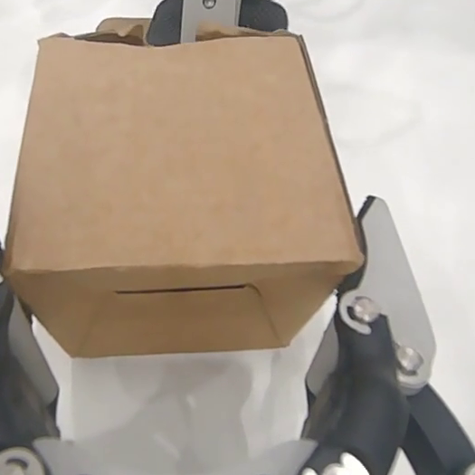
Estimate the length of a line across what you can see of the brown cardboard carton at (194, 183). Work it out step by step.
Physical size ~ 7.6 cm
Endpoints: (13, 192), (341, 176)
Size in pixels = sqrt((341 - 13)**2 + (192 - 176)**2) = 328 px
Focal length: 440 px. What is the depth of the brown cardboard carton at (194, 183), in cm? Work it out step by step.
Distance from the camera = focal length * physical size / size in pixels = 440 * 7.6 / 328 = 10.2 cm
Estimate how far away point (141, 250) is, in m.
0.091
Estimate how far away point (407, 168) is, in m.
0.211
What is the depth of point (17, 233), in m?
0.093
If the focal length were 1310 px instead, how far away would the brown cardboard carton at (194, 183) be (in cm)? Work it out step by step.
Distance from the camera = focal length * physical size / size in pixels = 1310 * 7.6 / 328 = 30.4 cm
